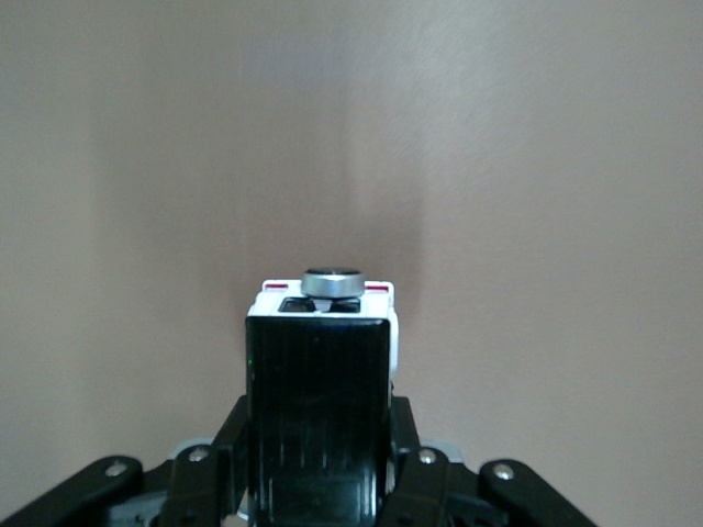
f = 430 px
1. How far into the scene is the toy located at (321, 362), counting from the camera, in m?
roughly 0.13 metres
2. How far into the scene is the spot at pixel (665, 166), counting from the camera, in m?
roughly 0.19 metres
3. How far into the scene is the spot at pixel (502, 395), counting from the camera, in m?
roughly 0.20 metres
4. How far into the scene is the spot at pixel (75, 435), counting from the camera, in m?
roughly 0.21 metres
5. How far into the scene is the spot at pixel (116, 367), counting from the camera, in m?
roughly 0.20 metres
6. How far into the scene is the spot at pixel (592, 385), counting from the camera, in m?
roughly 0.20 metres
